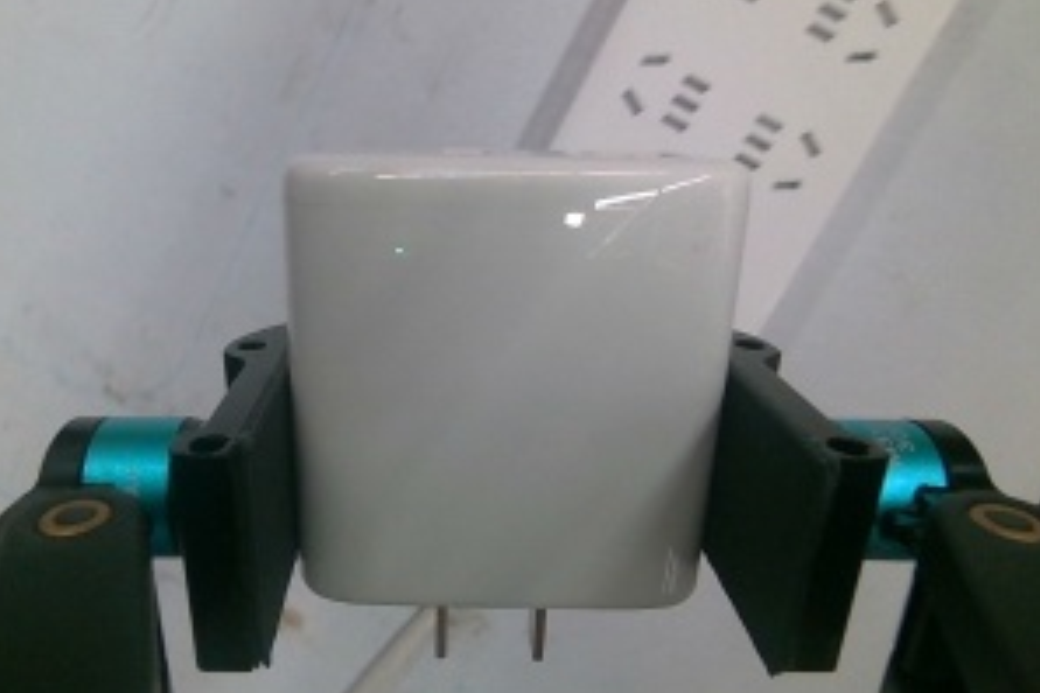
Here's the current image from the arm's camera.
Is the white plug adapter's width bigger than 2.5 cm?
A. No
B. Yes

B. Yes

Which object, the white plug adapter or the power strip at pixel (765, 47), has more distance to the camera?
A. the white plug adapter
B. the power strip

B. the power strip

